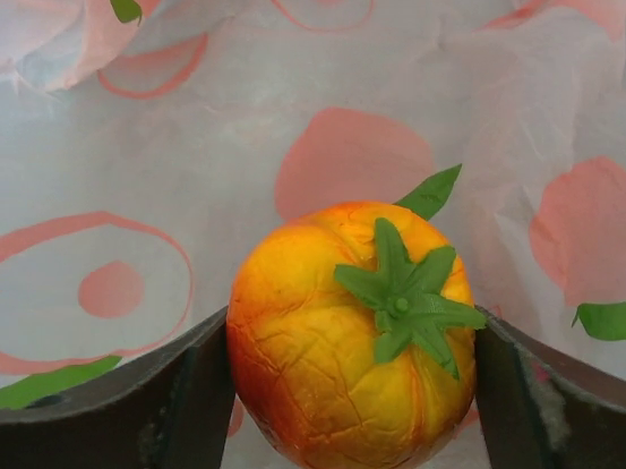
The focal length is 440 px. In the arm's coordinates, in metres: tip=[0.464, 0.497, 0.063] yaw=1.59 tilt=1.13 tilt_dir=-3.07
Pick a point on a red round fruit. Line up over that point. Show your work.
Red round fruit: at (329, 323)
Where the gripper would land: (354, 316)
Gap right in the picture ~ 0.000 m
Gap up in the picture ~ -0.007 m
Picture right, in the arm's axes = (cos(yaw), sin(yaw)) = (cos(1.59), sin(1.59)) = (-0.019, 1.000)
Picture up, in the arm's axes = (-sin(yaw), cos(yaw)) = (-1.000, -0.019)
Move = gap right * picture right + gap up * picture up = 0.000 * (-0.019, 1.000) + (-0.007) * (-1.000, -0.019) = (0.007, 0.000) m
New position = tip + move = (0.464, 0.497) + (0.007, 0.000) = (0.471, 0.497) m
Length of the move = sqrt(0.007**2 + 0.000**2) = 0.007 m
Lined up to begin with (within 0.02 m)? 0.007 < 0.02, so yes
